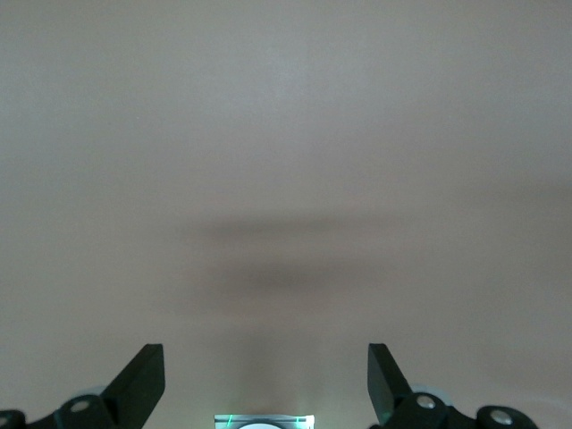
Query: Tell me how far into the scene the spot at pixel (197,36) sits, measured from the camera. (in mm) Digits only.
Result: 508
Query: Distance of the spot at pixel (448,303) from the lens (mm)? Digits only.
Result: 601
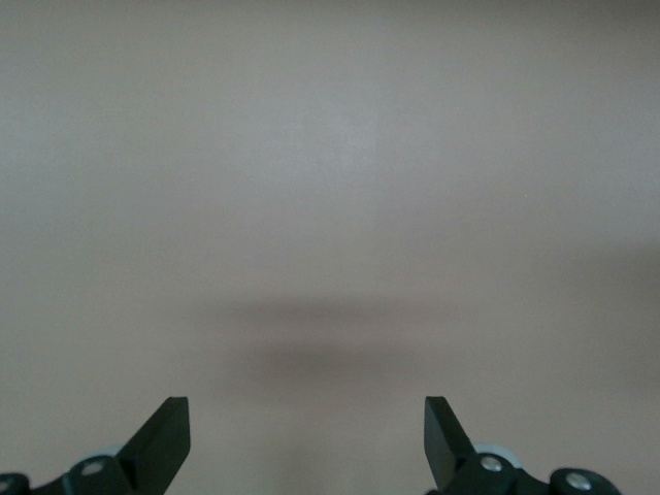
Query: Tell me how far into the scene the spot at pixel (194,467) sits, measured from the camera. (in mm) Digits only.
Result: 631
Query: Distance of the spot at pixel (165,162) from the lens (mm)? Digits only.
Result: 580
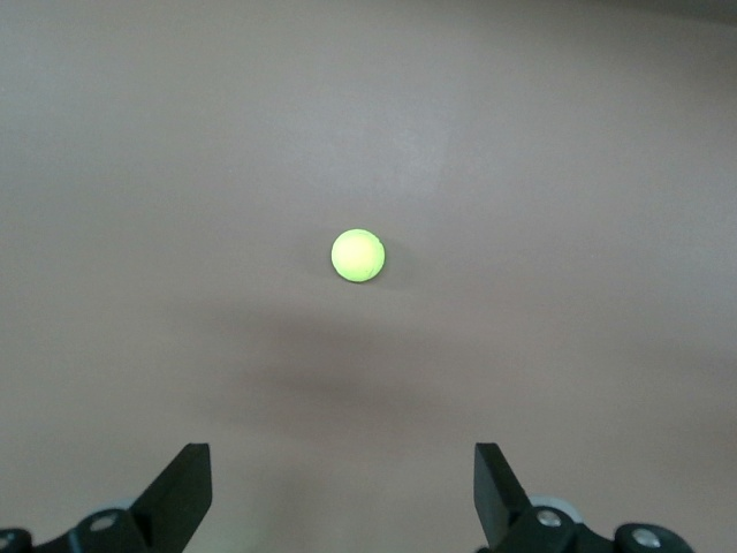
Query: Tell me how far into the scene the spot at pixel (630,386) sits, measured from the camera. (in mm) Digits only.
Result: 609
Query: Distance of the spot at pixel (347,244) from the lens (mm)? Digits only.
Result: 552
